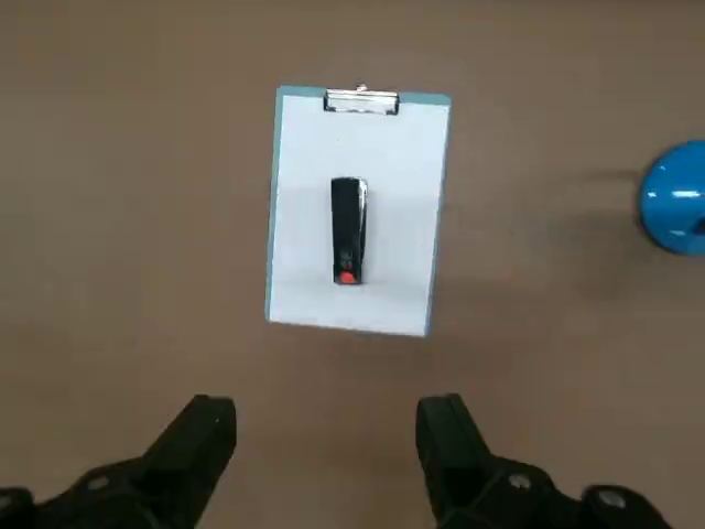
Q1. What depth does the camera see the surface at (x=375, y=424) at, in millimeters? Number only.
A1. 591

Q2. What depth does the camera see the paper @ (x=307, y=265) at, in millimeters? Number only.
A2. 569

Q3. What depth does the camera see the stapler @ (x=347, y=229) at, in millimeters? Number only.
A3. 510

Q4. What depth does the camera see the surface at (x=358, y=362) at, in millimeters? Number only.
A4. 582

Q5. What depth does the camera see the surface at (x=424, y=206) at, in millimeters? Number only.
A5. 545

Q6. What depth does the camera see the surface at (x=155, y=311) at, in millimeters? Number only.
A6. 598

